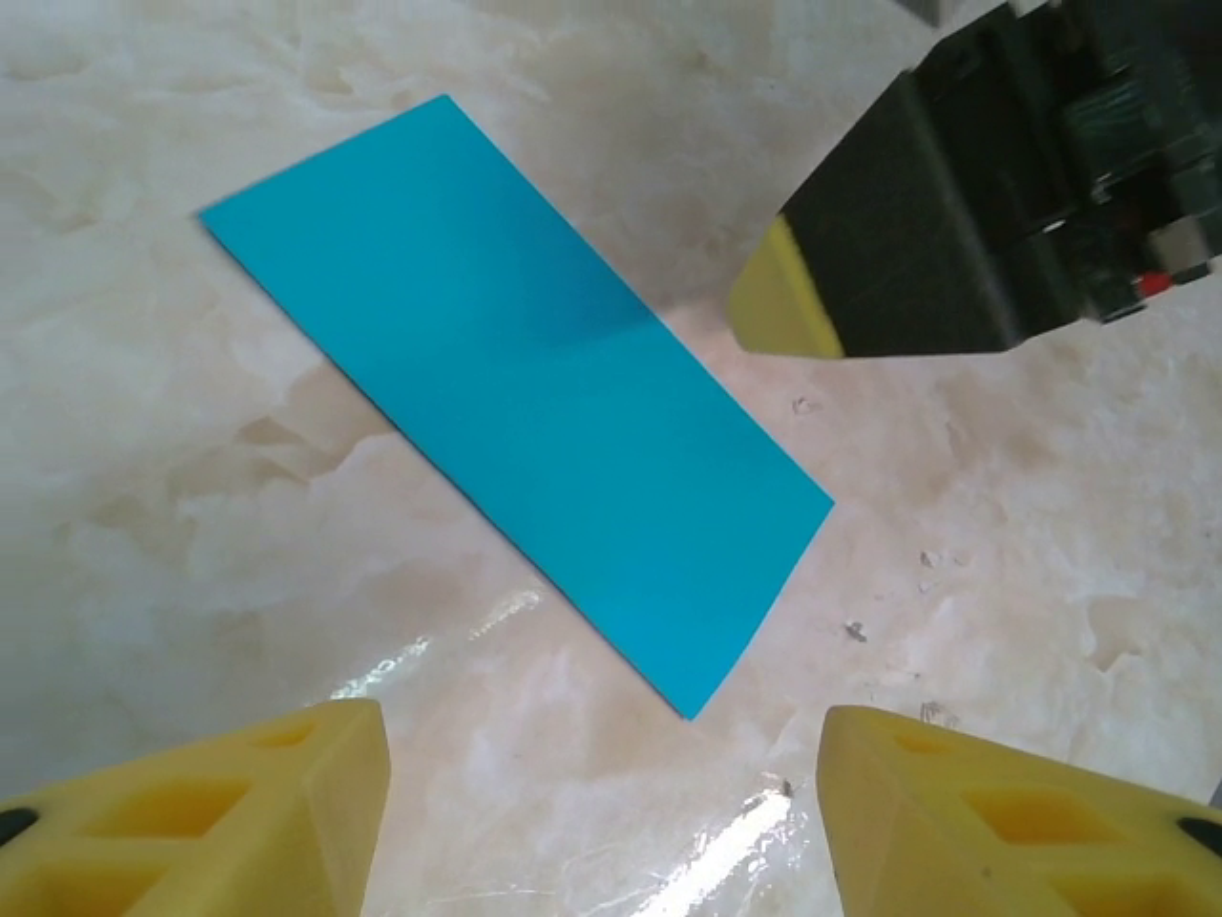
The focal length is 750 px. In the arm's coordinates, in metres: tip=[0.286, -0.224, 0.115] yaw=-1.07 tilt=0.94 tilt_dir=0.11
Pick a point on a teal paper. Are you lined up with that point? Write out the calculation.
Teal paper: pixel (413, 253)
Spot straight below the gripper: (404, 752)
Gap right in the picture ≈ -0.012 m
Gap up in the picture ≈ 0.138 m
Picture right, in the arm's axes = (cos(yaw), sin(yaw)) = (cos(-1.07), sin(-1.07)) = (0.480, -0.877)
Picture up, in the arm's axes = (-sin(yaw), cos(yaw)) = (0.877, 0.480)
Move = gap right × picture right + gap up × picture up = -0.012 × (0.480, -0.877) + 0.138 × (0.877, 0.480) = (0.115, 0.077) m
Goal = tip + move = (0.286, -0.224) + (0.115, 0.077) = (0.401, -0.147) m
Length of the move = √(0.115² + 0.077²) = 0.138 m
Lined up (within 0.02 m)? 0.138 ≥ 0.02, so no
